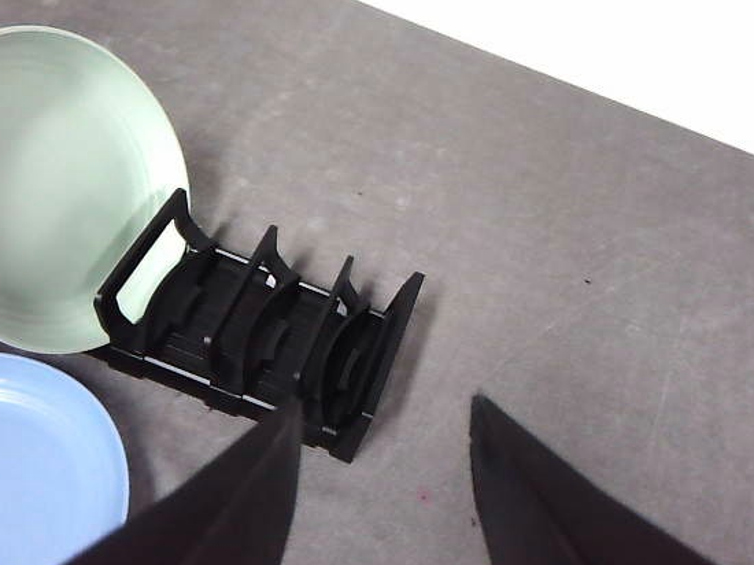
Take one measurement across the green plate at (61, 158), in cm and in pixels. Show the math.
Actual span ≈ 19.6 cm
Opposite edges: (61, 30), (61, 351)
Span in the image = 351 - 30 = 321 px
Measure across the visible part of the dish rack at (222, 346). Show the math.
Actual span ≈ 18.3 cm
Opposite edges: (114, 268), (390, 370)
Span in the image = √((390 - 114)² + (370 - 268)²) = 294 px
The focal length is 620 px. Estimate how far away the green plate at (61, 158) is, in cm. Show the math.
Depth = focal length · actual span / span in the image = 620 · 19.6 / 321 = 37.9 cm
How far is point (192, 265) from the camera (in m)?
0.462
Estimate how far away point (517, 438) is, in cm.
9.9
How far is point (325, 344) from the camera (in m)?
0.455
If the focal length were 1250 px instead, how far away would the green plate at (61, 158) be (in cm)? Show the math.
Depth = focal length · actual span / span in the image = 1250 · 19.6 / 321 = 76.3 cm
